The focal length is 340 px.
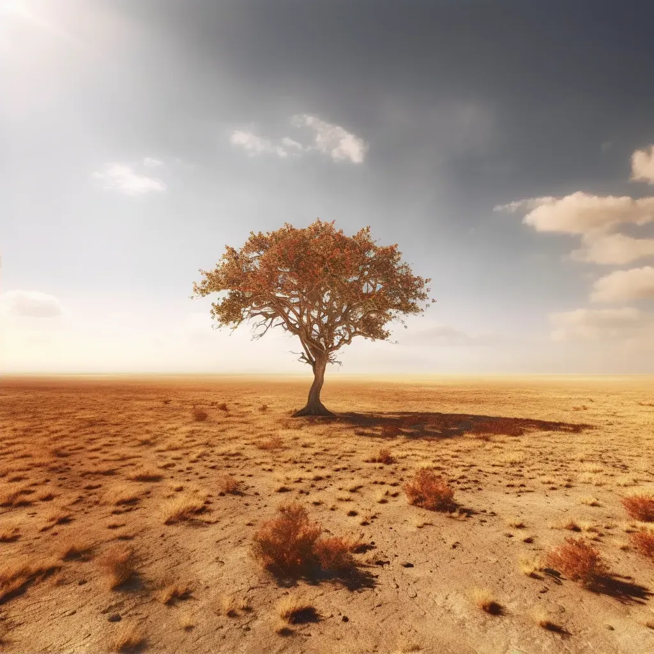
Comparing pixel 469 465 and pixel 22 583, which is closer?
pixel 22 583

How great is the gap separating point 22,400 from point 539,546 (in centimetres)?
5446

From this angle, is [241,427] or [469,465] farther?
[241,427]

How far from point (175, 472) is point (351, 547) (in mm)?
9027

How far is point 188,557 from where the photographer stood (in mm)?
7086

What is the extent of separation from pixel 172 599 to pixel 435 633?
429cm

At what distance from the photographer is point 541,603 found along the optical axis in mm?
5594

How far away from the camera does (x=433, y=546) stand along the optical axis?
7.67m

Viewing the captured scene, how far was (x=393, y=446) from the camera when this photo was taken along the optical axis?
1806cm

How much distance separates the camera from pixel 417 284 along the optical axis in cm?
2800

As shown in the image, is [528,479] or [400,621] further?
[528,479]

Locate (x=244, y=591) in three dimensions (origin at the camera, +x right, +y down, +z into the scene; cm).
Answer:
(-146, 466, 593)

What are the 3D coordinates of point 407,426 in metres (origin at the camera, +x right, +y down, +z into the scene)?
(5.66, 7.06, 23.73)

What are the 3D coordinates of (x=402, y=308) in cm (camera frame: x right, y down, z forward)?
(631, -153, 2828)

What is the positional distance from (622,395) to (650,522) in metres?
59.9

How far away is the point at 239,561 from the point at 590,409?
137 ft

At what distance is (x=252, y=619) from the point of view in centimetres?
523

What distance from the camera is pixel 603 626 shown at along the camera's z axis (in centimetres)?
512

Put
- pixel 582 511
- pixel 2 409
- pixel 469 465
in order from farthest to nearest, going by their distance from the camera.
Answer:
pixel 2 409
pixel 469 465
pixel 582 511

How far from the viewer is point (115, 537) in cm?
800

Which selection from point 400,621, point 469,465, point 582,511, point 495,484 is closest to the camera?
point 400,621

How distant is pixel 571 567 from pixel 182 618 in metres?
6.93

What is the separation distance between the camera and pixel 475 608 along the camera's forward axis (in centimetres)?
550
